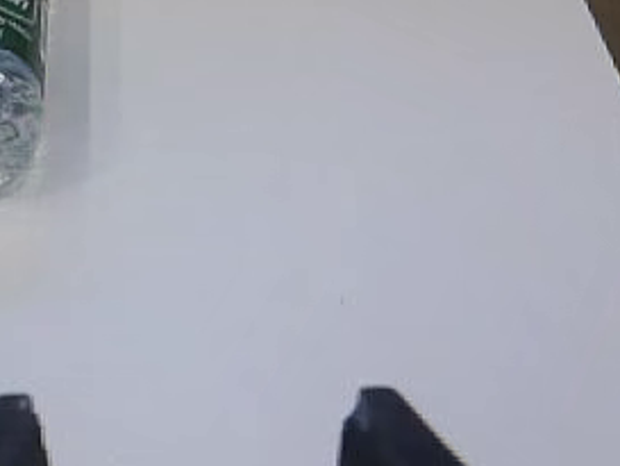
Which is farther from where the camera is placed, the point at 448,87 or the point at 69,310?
the point at 448,87

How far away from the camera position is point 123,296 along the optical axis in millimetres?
389

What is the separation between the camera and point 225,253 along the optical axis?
0.408 meters

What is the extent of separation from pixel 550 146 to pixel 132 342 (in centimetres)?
19.5

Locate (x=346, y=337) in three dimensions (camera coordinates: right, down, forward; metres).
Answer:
(0.012, 0.036, 0.394)

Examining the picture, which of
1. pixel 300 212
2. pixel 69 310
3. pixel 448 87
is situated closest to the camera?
pixel 69 310

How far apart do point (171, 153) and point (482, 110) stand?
0.134 m

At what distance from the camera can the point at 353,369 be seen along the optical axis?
0.387 m

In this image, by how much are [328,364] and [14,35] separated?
0.160 metres

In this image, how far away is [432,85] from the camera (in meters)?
0.478

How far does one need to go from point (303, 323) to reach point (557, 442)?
9.2 cm

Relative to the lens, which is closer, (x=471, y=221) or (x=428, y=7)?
(x=471, y=221)

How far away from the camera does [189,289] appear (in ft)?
1.295

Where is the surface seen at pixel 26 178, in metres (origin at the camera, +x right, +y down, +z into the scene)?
(-0.106, -0.020, 0.407)

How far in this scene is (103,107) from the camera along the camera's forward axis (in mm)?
441

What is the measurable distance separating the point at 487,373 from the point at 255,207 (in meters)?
0.103

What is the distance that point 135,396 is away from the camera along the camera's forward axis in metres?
0.366

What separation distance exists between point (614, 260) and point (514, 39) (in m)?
0.119

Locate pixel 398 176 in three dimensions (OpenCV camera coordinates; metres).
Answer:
(0.035, -0.022, 0.443)

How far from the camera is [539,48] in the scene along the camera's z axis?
0.501 m

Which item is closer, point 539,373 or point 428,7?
point 539,373

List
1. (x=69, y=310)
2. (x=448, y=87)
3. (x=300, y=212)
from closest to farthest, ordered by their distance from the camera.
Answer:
(x=69, y=310)
(x=300, y=212)
(x=448, y=87)

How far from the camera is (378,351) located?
39.3 cm
